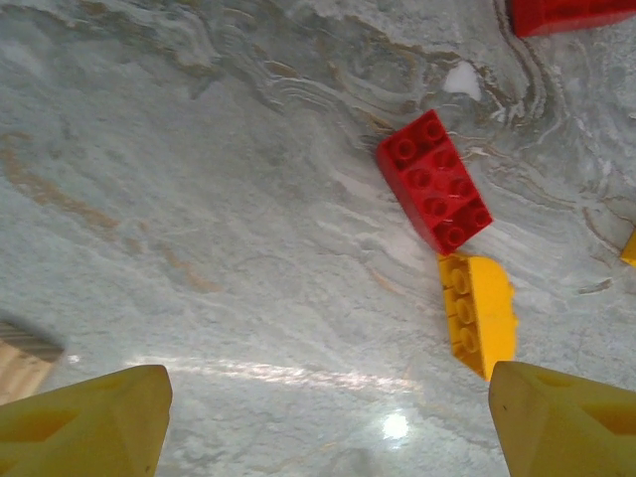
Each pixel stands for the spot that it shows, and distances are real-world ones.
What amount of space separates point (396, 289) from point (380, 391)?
5.7 centimetres

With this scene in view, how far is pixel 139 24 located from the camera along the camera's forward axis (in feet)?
0.548

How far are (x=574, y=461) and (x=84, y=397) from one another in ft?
0.285

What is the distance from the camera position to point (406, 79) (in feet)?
0.640

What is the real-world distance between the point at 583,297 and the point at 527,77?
13.4cm

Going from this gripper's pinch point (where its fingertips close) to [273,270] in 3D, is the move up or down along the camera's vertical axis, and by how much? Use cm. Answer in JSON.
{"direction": "up", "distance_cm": 1.9}

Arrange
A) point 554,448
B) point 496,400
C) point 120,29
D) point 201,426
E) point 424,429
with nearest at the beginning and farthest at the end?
1. point 554,448
2. point 496,400
3. point 120,29
4. point 201,426
5. point 424,429

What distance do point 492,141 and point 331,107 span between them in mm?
90

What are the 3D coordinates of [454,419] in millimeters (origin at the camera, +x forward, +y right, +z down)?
(224, 76, 105)

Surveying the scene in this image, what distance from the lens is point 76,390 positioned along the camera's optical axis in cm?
7.6

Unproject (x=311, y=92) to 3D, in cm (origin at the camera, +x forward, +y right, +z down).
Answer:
(18.6, -0.5, -7.0)

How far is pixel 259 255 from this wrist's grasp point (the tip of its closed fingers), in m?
0.105

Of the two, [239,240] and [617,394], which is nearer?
[617,394]

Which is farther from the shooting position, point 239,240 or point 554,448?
point 239,240

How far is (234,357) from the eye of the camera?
0.632 feet

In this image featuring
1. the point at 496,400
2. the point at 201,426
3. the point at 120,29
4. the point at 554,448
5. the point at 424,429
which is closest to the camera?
the point at 554,448

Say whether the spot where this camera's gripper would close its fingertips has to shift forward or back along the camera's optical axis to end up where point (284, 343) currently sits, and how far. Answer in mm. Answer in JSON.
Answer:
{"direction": "forward", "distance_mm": 104}

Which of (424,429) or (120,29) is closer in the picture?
(120,29)

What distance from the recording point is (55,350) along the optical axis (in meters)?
0.172

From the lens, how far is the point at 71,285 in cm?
17.3

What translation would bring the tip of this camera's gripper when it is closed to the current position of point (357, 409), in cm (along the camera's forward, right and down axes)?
(11.7, 1.7, 5.7)

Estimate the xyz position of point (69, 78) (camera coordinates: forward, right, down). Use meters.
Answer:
(0.164, -0.108, -0.068)

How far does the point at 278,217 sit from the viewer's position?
190 mm

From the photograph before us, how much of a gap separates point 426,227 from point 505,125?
0.077 meters

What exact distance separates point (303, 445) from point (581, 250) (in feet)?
0.640

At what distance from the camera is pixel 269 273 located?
192 millimetres

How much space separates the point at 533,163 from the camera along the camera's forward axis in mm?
216
